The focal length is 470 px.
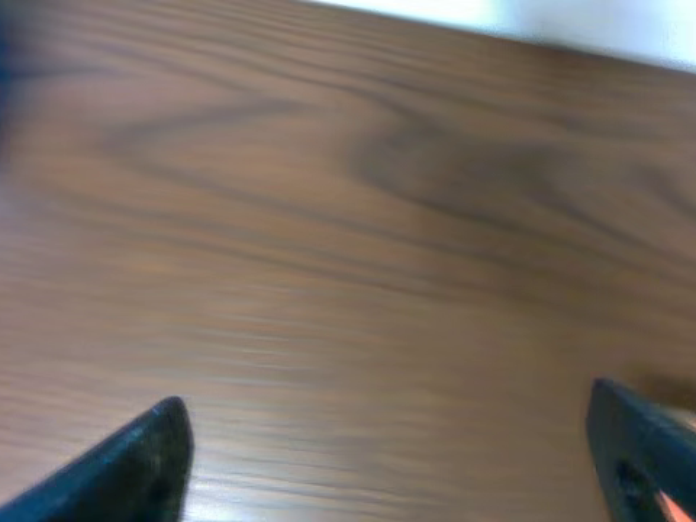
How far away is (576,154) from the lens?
26.0 cm

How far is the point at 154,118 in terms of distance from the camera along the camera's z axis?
0.854 feet

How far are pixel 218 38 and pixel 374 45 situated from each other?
0.088 m

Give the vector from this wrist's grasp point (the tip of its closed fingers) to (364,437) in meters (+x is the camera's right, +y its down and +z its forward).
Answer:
(0.003, 0.054, 0.143)

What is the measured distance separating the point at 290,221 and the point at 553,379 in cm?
16.2

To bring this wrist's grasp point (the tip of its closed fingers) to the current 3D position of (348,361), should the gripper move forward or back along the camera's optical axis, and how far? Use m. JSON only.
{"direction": "forward", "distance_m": 0.148}

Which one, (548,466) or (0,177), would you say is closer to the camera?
(548,466)

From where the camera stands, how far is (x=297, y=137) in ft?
0.852

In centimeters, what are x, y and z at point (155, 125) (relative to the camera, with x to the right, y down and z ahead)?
(-10.3, -7.3, 26.0)

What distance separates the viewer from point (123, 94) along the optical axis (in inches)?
10.33

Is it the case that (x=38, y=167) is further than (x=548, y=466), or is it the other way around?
(x=38, y=167)

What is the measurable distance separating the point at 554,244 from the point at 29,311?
0.276 m

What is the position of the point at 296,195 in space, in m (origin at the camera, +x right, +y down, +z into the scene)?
(-0.027, -0.035, 0.255)

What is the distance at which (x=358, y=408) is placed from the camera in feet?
0.786

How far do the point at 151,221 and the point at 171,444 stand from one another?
0.195m

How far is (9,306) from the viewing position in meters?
0.246

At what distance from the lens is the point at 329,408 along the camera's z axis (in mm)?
239

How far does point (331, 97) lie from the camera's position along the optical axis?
26.3 cm

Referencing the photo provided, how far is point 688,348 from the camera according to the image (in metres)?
0.244

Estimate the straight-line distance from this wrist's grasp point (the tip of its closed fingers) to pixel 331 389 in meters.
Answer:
0.150

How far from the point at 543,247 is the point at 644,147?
3.46 inches

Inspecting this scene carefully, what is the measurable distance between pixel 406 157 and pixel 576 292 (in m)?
0.118

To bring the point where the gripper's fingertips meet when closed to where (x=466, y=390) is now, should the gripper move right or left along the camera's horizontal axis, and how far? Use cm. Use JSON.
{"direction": "right", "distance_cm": 5.6}

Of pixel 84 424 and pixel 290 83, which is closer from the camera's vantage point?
pixel 84 424

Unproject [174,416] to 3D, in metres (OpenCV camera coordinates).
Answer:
(-0.031, 0.028, 0.085)
